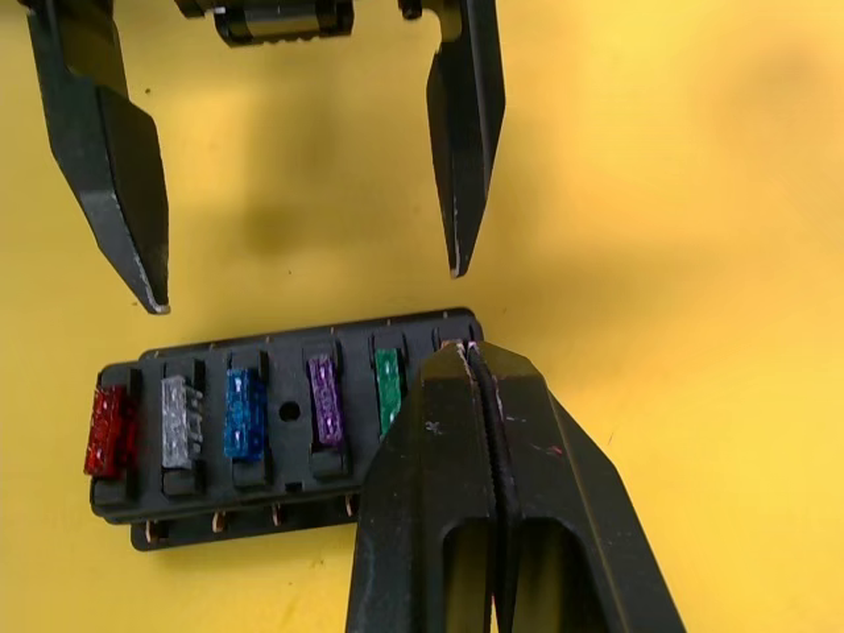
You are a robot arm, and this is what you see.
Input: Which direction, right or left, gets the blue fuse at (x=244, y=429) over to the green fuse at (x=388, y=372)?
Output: right
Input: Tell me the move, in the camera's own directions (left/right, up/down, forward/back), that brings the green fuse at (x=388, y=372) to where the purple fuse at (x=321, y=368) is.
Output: left 1.6 cm, up 0.1 cm and forward 0.1 cm
